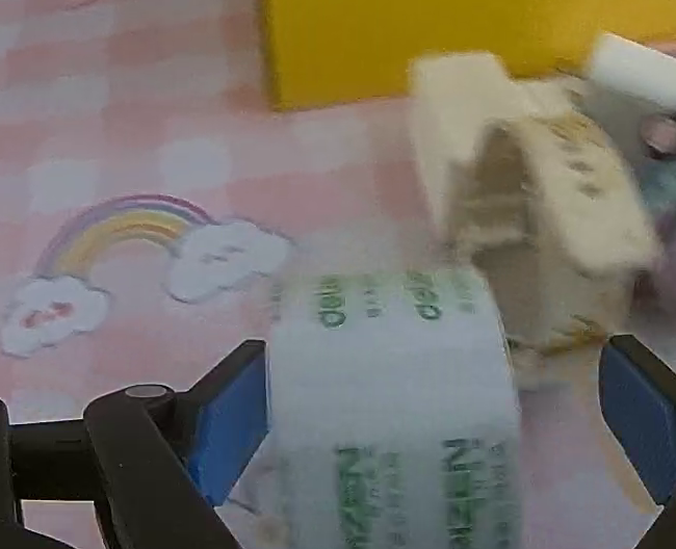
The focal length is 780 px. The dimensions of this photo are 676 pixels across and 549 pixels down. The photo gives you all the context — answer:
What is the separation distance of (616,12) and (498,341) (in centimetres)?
20.7

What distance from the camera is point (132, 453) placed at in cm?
8.8

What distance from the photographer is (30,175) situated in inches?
11.27

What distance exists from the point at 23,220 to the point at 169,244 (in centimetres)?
6.0

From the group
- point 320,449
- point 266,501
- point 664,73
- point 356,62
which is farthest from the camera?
point 356,62

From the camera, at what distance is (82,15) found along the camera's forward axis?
1.140 ft

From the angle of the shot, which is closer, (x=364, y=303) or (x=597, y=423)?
(x=364, y=303)

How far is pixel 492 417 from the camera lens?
12.3cm

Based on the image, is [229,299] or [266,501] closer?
[266,501]

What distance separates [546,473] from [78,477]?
0.151 meters

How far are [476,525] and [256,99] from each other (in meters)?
0.221

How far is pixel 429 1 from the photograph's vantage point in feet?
0.873

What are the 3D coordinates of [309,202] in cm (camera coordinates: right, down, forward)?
(-1.0, -2.5, 27.3)

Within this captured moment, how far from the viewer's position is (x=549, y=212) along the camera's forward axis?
0.158 meters

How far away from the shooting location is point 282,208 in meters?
0.272

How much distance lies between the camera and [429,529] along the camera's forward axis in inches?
4.80

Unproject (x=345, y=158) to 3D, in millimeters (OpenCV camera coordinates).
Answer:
(3, -43, 285)

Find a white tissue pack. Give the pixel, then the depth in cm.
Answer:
[398, 427], 12.2 cm
